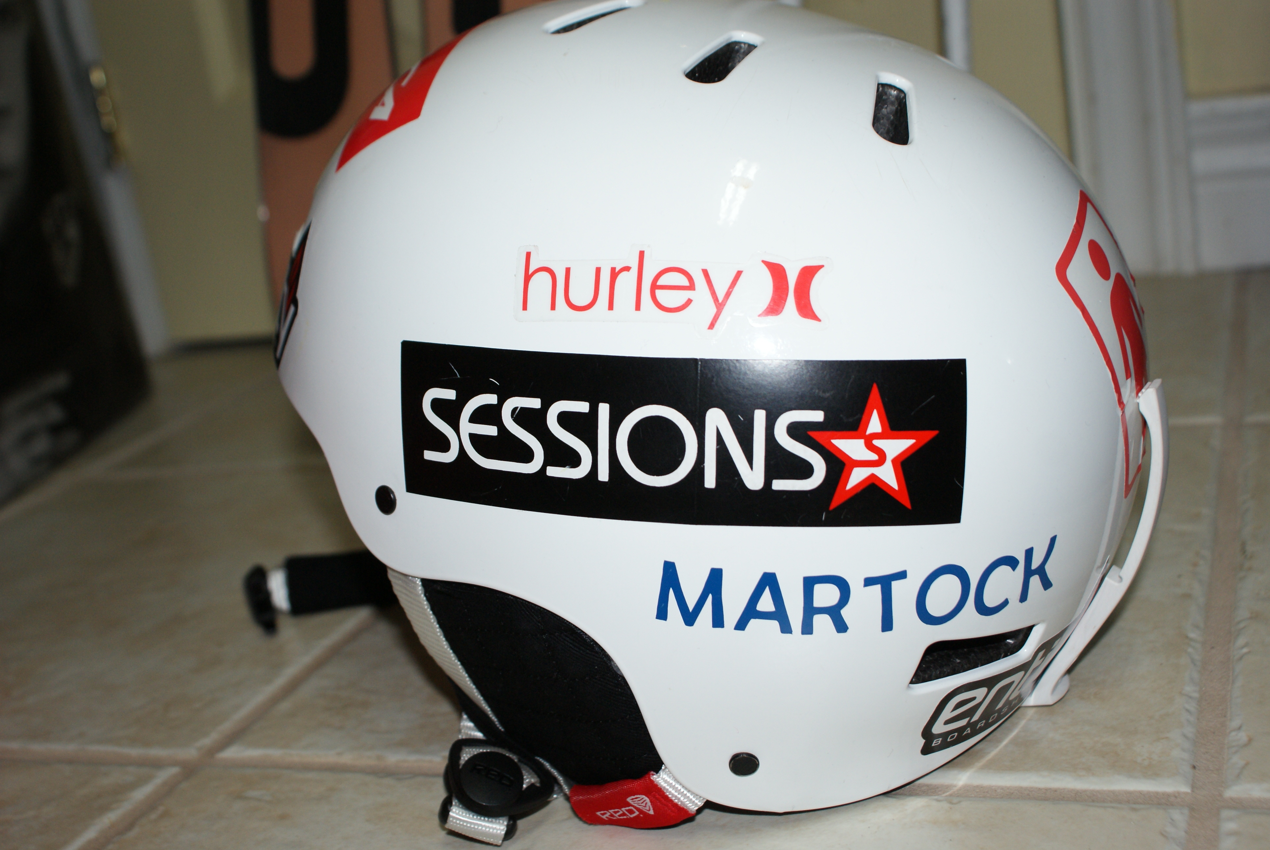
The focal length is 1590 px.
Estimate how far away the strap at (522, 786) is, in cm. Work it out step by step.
Edge pixels: (452, 749), (693, 815)
Actual span ≈ 7.1 cm
Span in pixels = √((693 − 452)² + (815 − 749)²) = 250 px
Distance from the camera = focal length × actual span ÷ span in pixels = 1590 × 7.1 ÷ 250 = 45.2 cm
